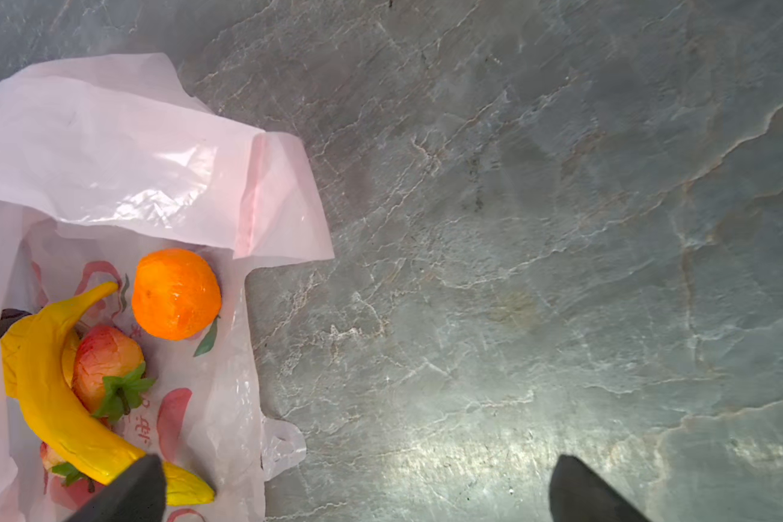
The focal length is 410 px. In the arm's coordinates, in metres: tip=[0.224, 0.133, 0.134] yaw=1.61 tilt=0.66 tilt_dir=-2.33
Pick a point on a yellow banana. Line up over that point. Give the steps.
Yellow banana: pixel (54, 387)
Going straight down, the gripper lands at: (474, 359)
Offset right in the picture ≈ -0.274 m
Offset up in the picture ≈ -0.040 m
Picture right, in the arm's axes = (cos(yaw), sin(yaw)) = (cos(1.61), sin(1.61)) = (-0.039, 0.999)
Picture up, in the arm's axes = (-sin(yaw), cos(yaw)) = (-0.999, -0.039)
Move = offset right × picture right + offset up × picture up = -0.274 × (-0.039, 0.999) + (-0.040) × (-0.999, -0.039) = (0.051, -0.272) m
Target = tip + move = (0.224, 0.133) + (0.051, -0.272) = (0.275, -0.139) m
Distance to move = √(0.051² + (-0.272)²) = 0.277 m
Lined up before the move (within 0.02 m)? 0.277 ≥ 0.02, so no
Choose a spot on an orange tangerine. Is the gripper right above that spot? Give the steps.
Orange tangerine: pixel (176, 293)
Going straight down, the gripper lands at: (474, 359)
Offset right in the picture ≈ -0.182 m
Offset up in the picture ≈ 0.024 m
Picture right, in the arm's axes = (cos(yaw), sin(yaw)) = (cos(1.61), sin(1.61)) = (-0.039, 0.999)
Picture up, in the arm's axes = (-sin(yaw), cos(yaw)) = (-0.999, -0.039)
Move = offset right × picture right + offset up × picture up = -0.182 × (-0.039, 0.999) + 0.024 × (-0.999, -0.039) = (-0.017, -0.183) m
Target = tip + move = (0.224, 0.133) + (-0.017, -0.183) = (0.207, -0.050) m
Distance to move = √((-0.017)² + (-0.183)²) = 0.184 m
Lined up (within 0.02 m)? 0.184 ≥ 0.02, so no
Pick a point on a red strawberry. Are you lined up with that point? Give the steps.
Red strawberry: pixel (104, 359)
Going straight down, the gripper lands at: (474, 359)
Offset right in the picture ≈ -0.259 m
Offset up in the picture ≈ -0.026 m
Picture right, in the arm's axes = (cos(yaw), sin(yaw)) = (cos(1.61), sin(1.61)) = (-0.039, 0.999)
Picture up, in the arm's axes = (-sin(yaw), cos(yaw)) = (-0.999, -0.039)
Move = offset right × picture right + offset up × picture up = -0.259 × (-0.039, 0.999) + (-0.026) × (-0.999, -0.039) = (0.036, -0.258) m
Target = tip + move = (0.224, 0.133) + (0.036, -0.258) = (0.260, -0.125) m
Distance to move = √(0.036² + (-0.258)²) = 0.260 m
Lined up (within 0.02 m)? 0.260 ≥ 0.02, so no
